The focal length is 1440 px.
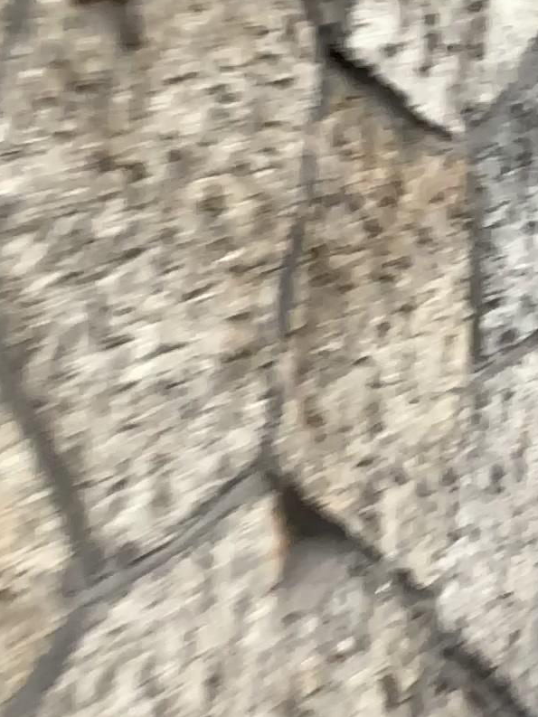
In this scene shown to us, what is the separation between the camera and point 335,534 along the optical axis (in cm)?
118

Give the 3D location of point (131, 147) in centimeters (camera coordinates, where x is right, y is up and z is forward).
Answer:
(-8, 13, 87)

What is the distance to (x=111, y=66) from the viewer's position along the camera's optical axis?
835mm

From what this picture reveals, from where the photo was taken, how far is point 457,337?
51.5 inches

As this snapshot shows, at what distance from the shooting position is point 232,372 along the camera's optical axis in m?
1.01

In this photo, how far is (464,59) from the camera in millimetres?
1223

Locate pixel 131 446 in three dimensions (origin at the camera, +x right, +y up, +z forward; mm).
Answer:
(-89, -56, 924)

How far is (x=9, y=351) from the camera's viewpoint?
31.8 inches

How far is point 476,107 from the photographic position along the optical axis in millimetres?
1261

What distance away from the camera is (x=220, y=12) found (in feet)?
2.99

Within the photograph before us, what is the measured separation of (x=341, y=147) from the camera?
107 centimetres
